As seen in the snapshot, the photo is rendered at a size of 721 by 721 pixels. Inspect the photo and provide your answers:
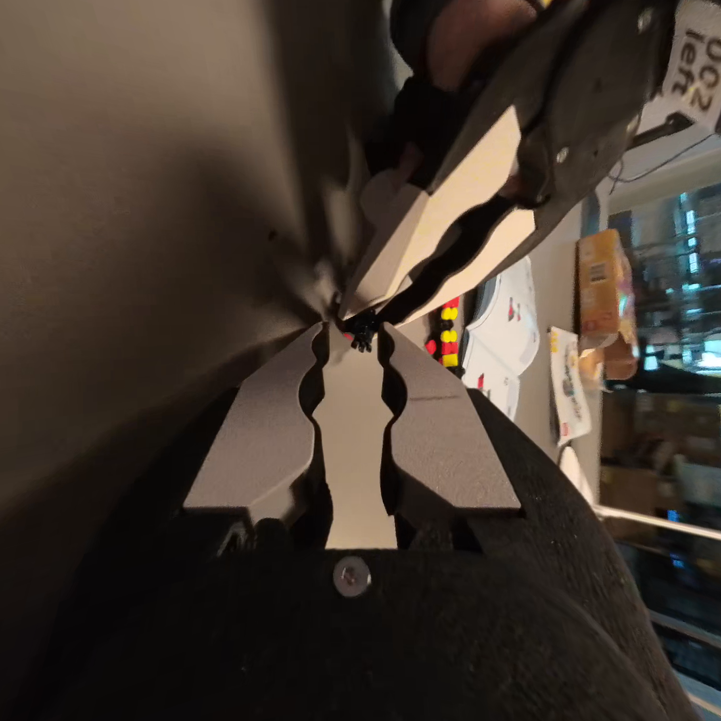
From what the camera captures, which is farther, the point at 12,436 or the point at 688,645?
the point at 688,645

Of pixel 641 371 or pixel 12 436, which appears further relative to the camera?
pixel 641 371

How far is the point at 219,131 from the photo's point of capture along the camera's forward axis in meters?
0.124

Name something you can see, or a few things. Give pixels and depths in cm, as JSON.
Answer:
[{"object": "lego assembly", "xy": [362, 336], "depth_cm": 15.3}, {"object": "cardboard box", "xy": [604, 282], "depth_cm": 45.0}]

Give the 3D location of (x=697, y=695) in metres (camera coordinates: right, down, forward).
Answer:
(2.938, 2.923, 2.922)

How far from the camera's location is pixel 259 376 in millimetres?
100

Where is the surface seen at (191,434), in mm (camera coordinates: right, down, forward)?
(-43, 19, 80)

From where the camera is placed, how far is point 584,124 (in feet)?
0.420

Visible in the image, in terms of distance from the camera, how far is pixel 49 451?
0.088 m

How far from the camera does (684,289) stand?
11.848 ft

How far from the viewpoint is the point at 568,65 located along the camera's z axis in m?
0.108

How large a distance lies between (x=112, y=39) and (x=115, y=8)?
1.1cm

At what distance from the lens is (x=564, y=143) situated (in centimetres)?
13.0

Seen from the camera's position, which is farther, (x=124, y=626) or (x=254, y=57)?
(x=254, y=57)

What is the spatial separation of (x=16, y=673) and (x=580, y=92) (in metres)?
0.250

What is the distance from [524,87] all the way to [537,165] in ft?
0.125

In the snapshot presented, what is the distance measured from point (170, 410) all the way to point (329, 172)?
13.5cm

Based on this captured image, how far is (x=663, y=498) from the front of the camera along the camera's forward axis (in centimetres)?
292.3
